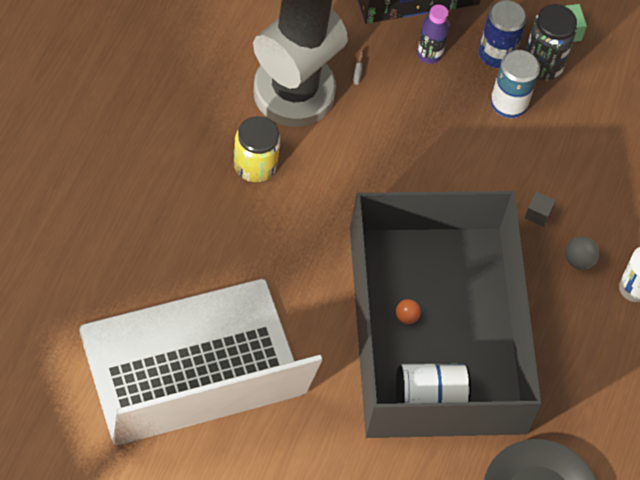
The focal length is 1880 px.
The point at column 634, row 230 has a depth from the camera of 3.21 metres.
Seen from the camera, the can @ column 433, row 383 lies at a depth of 2.95 metres.
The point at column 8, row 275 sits 3.07 metres from the camera.
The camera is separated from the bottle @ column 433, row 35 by 3.27 metres.
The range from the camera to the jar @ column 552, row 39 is 3.23 metres.
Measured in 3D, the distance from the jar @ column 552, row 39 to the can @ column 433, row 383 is 0.67 metres.
